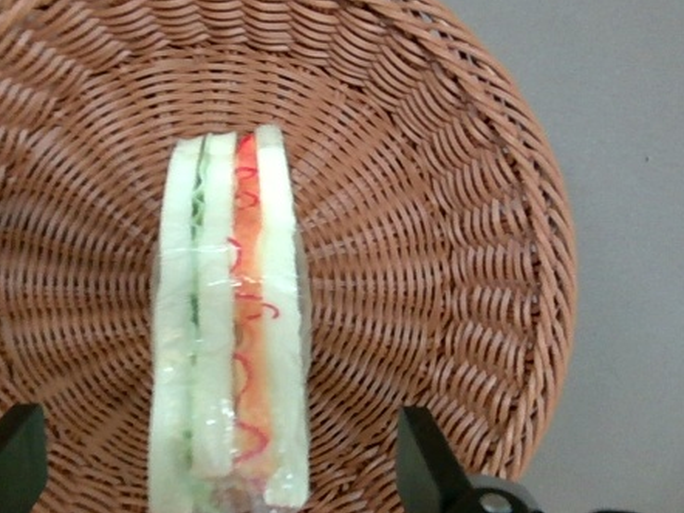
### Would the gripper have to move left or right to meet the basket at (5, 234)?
Left

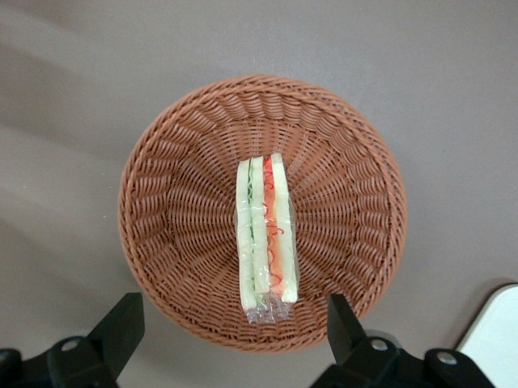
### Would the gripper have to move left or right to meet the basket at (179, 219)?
Left

